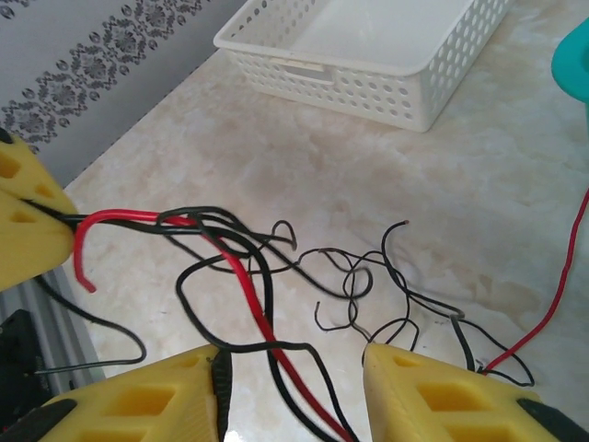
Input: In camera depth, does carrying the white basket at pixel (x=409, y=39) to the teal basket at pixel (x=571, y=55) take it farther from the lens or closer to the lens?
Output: Closer.
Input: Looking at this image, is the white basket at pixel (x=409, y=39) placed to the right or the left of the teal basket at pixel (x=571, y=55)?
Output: Left.
